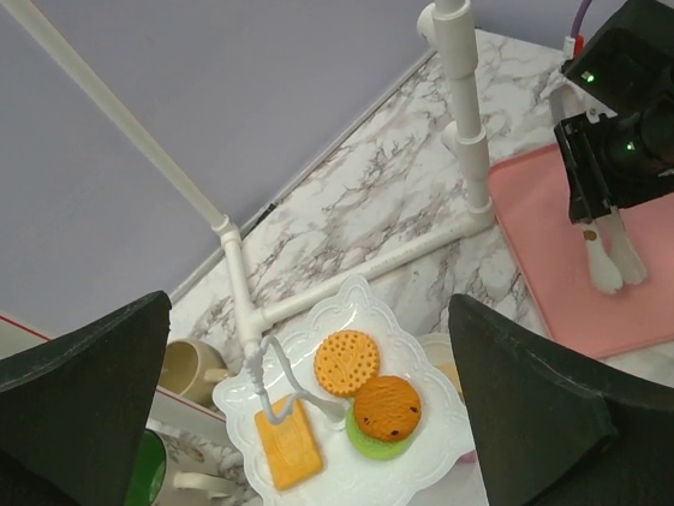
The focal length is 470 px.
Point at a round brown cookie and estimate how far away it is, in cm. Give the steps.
Pixel: (388, 405)
Opposite edges: (353, 409), (421, 409)
Apparent size = 421 − 353 = 68 px
Physical size ≈ 4.3 cm
Depth = focal length × physical size ÷ apparent size = 470 × 4.3 ÷ 68 = 29.7 cm
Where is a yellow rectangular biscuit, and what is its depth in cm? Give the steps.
Pixel: (292, 451)
Opposite edges: (266, 452), (314, 437)
Apparent size = √((314 − 266)² + (452 − 437)²) = 50 px
Physical size ≈ 3.6 cm
Depth = focal length × physical size ÷ apparent size = 470 × 3.6 ÷ 50 = 33.8 cm
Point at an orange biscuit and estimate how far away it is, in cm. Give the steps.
Pixel: (347, 355)
Opposite edges: (322, 386), (369, 338)
Apparent size = √((369 − 322)² + (386 − 338)²) = 67 px
Physical size ≈ 4.7 cm
Depth = focal length × physical size ÷ apparent size = 470 × 4.7 ÷ 67 = 33.0 cm
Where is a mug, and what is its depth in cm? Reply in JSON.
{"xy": [174, 484], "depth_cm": 51.1}
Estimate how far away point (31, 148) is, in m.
0.56
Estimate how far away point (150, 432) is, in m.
0.54
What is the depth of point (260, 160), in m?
0.79
